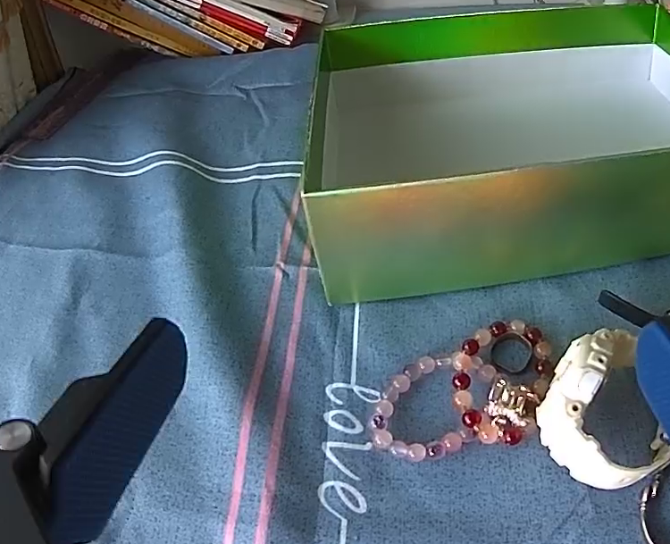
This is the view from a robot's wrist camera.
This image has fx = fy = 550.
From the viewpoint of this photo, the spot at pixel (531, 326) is 10.1 inches away.
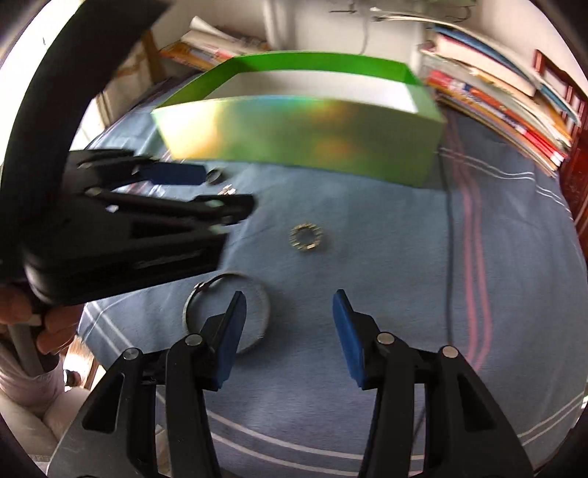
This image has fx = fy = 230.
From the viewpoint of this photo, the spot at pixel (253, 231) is 7.0 inches away.
